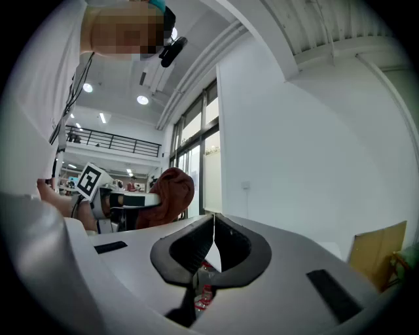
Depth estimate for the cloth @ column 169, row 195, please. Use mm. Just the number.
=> 183
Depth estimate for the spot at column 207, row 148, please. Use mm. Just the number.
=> 2415
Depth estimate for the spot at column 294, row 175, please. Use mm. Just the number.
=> 732
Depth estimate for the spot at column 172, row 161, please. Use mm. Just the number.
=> 4205
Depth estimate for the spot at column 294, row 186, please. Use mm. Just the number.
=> 717
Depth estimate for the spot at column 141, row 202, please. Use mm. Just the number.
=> 158
